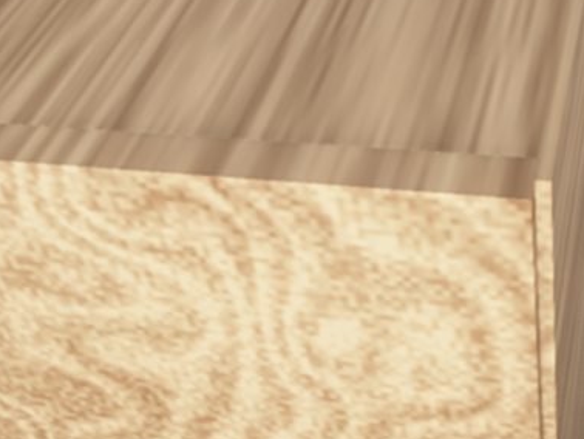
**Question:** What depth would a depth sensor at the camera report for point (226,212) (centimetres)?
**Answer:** The depth is 25.8 cm.

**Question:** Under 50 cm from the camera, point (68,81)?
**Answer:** yes

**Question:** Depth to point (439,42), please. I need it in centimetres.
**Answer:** Looks like 27.5 cm.

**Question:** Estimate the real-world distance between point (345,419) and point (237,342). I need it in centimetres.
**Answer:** Straight line: 3.9 cm.

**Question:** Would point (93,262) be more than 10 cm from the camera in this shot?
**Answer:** yes

